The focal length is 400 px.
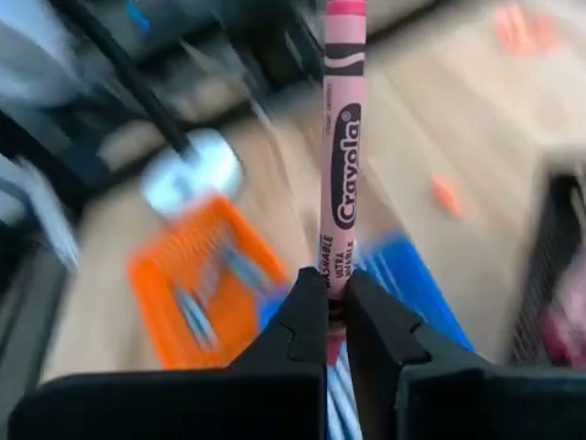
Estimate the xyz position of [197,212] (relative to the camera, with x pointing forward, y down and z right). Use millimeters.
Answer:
(389, -8, -93)

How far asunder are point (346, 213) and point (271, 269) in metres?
0.243

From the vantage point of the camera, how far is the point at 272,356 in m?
0.061

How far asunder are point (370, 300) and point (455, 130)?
342 mm

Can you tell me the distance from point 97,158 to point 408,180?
1.774ft

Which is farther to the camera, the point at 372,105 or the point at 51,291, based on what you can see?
the point at 51,291

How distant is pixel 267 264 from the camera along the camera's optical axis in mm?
332

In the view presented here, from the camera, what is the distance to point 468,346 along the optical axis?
202 mm

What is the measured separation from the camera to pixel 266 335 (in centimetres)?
6.9

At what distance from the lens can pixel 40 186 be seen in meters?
0.551

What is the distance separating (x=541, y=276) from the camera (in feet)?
0.780

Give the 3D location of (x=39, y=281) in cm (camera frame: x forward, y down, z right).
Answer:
(54.7, 8.4, -34.6)

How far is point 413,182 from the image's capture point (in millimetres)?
360

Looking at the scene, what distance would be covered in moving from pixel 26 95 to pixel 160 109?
0.138m

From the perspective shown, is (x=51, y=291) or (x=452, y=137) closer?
(x=452, y=137)

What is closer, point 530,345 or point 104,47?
point 530,345

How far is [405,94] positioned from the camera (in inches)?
17.53

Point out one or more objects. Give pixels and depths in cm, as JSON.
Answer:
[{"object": "pink crayon", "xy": [342, 135], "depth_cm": 8.4}]
